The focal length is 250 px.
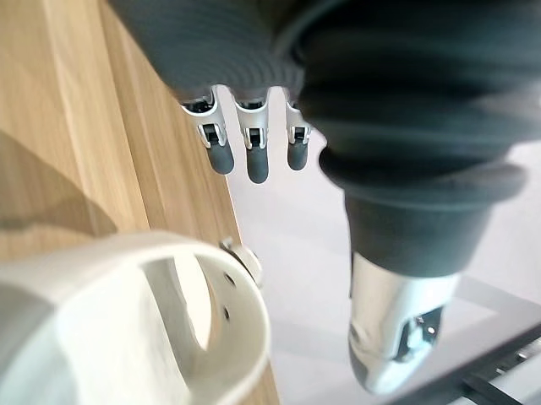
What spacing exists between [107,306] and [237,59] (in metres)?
0.095

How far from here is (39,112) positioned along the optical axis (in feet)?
0.355

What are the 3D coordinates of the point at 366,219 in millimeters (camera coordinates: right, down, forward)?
(21, 2, 60)

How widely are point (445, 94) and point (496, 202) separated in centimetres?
2.8

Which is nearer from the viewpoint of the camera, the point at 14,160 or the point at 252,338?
the point at 14,160

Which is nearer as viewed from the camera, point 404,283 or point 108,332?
point 404,283

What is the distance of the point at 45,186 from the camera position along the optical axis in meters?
0.104

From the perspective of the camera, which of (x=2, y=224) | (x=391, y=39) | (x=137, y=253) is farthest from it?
(x=137, y=253)

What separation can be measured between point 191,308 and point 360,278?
108 mm

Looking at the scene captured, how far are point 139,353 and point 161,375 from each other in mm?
24

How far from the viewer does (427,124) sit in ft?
0.143

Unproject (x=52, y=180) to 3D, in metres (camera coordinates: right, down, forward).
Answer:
(-0.096, -0.012, 0.109)

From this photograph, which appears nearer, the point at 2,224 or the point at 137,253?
the point at 2,224

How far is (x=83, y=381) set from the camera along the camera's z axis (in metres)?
0.085

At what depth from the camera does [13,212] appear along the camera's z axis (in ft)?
0.288

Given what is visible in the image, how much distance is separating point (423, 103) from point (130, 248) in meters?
0.117

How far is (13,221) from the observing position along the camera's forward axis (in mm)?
87

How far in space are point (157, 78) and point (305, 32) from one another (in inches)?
6.76

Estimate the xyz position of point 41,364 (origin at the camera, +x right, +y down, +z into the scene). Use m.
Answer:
(-0.068, 0.045, 0.072)

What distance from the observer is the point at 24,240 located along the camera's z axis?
9.0 centimetres

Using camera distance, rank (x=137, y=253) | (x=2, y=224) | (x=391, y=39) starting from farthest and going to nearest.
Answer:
(x=137, y=253) > (x=2, y=224) > (x=391, y=39)

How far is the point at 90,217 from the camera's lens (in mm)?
129

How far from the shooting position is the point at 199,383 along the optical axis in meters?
0.134
